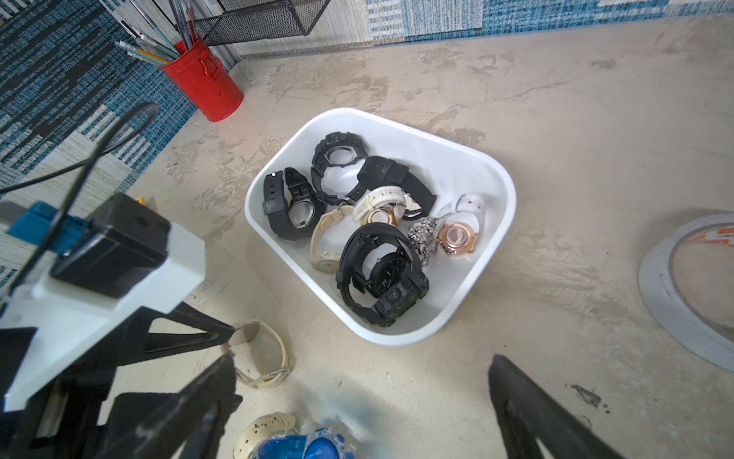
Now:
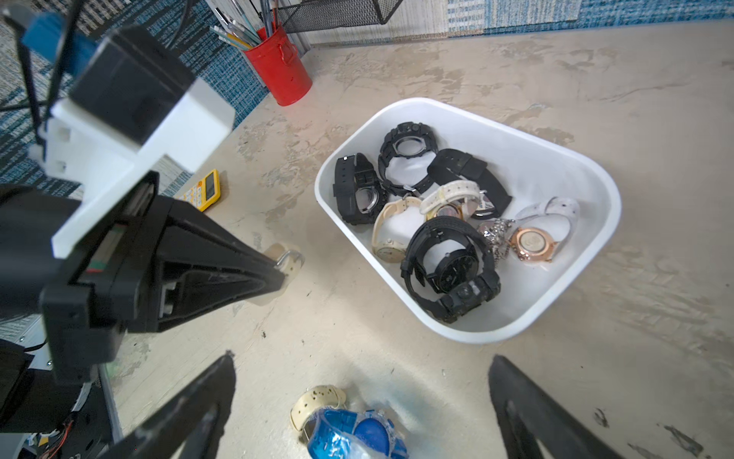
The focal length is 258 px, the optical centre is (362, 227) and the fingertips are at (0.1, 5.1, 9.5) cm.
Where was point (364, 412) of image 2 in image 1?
[314, 432]
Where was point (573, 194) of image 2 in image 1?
[482, 189]
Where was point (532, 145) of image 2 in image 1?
[444, 147]
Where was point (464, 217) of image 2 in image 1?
[396, 220]
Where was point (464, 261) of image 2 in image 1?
[396, 264]
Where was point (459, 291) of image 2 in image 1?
[389, 295]
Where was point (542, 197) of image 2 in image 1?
[457, 195]
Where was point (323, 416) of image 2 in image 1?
[265, 450]
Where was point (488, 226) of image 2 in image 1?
[414, 227]
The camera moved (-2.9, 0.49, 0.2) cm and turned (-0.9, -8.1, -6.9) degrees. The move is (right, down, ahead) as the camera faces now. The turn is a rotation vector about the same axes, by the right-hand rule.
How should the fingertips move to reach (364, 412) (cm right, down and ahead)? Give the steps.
In image 1: (314, 432)
Lens distortion: small
Corrected for the turn = (314, 432) rotated by (0.9, 8.1, 6.9) degrees = (328, 416)
Parallax in x = 328 − 364 = -36 px
Pixels from centre = 328 − 362 = -34 px
Depth = (focal length × move right − pixels from centre × move ahead) ÷ parallax = (258 × (-2.9) − (-34) × 0.2) ÷ (-36) = (-748.2 − (-6.8)) ÷ (-36) = -741.4 ÷ (-36) = 20.6 cm
Right of the camera ≈ 0.2 cm
Down from the camera ≈ 13.8 cm
From the fingertips = (right, down, depth) − fingertips = (0.2, 13.8, 20.6) − (0.1, 5.1, 9.5) = (0.1, 8.7, 11.1) cm
If I closed now, would that point be between the fingertips? no
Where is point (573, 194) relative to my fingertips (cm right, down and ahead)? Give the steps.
In image 1: (482, 189)
Lens distortion: small
Corrected for the turn = (482, 189) rotated by (0.9, 8.1, 6.9) degrees = (535, 200)
Parallax in x = 535 − 573 = -38 px
Pixels from centre = 535 − 362 = 173 px
Depth = (focal length × move right − pixels from centre × move ahead) ÷ parallax = (258 × (-2.9) − 173 × 0.2) ÷ (-38) = (-748.2 − 34.6) ÷ (-38) = -782.8 ÷ (-38) = 20.6 cm
Right of the camera ≈ 16.9 cm
Down from the camera ≈ -2.4 cm
From the fingertips = (right, down, depth) − fingertips = (16.9, -2.4, 20.6) − (0.1, 5.1, 9.5) = (16.8, -7.5, 11.1) cm
If I closed now, would that point be between the fingertips? no
